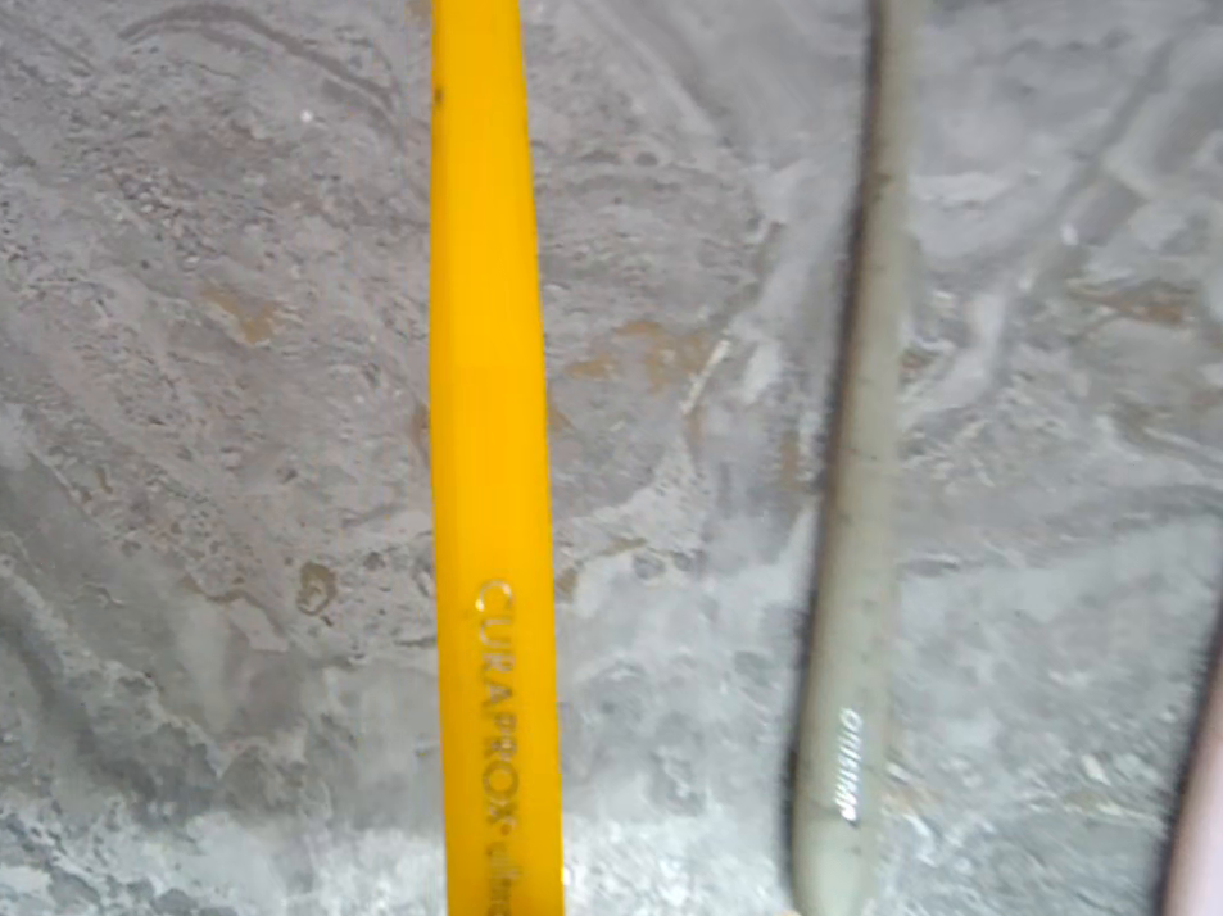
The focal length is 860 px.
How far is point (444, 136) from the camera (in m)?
0.085
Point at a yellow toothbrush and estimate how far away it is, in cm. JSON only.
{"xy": [485, 280], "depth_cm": 8.1}
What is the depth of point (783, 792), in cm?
16.3
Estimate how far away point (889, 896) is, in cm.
16.6
